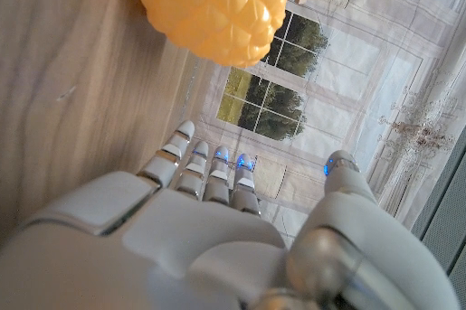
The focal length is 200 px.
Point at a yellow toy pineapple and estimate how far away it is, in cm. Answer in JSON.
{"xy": [220, 20], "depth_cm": 12.7}
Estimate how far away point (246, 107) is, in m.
0.63
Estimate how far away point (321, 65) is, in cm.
61.7
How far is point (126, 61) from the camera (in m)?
0.14
